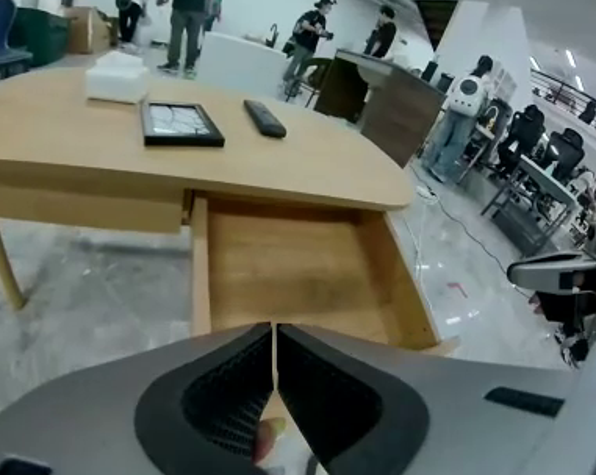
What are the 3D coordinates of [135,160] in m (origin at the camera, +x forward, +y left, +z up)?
(0.221, 0.186, 0.085)

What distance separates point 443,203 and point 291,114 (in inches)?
76.05

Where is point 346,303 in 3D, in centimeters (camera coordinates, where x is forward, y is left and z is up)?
(37.5, -7.8, -10.7)

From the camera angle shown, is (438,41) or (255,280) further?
(438,41)

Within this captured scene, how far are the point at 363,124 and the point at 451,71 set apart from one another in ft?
10.444

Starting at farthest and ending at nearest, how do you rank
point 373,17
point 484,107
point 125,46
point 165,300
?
1. point 373,17
2. point 125,46
3. point 484,107
4. point 165,300

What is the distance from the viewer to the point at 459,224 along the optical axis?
1.772m

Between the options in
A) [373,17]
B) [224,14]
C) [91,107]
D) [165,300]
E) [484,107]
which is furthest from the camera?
[373,17]

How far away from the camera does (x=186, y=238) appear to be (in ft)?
2.349

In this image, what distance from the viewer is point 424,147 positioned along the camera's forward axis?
2806 mm

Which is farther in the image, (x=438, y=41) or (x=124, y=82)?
(x=438, y=41)

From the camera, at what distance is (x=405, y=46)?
3926 mm

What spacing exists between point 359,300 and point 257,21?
218.88 inches

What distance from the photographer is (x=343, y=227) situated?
1.521 ft

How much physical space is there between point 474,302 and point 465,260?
36.5 cm

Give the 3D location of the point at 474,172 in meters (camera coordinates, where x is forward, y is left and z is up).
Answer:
(2.672, -2.351, 0.784)

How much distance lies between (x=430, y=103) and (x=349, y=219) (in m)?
1.254

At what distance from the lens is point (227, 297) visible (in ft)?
0.972

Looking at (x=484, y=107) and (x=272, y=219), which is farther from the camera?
(x=484, y=107)

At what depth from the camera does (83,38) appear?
68.02 inches

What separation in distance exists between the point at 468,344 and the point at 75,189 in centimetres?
129.2

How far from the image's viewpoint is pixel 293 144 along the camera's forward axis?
1.351 feet

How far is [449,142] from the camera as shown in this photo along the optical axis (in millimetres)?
2347
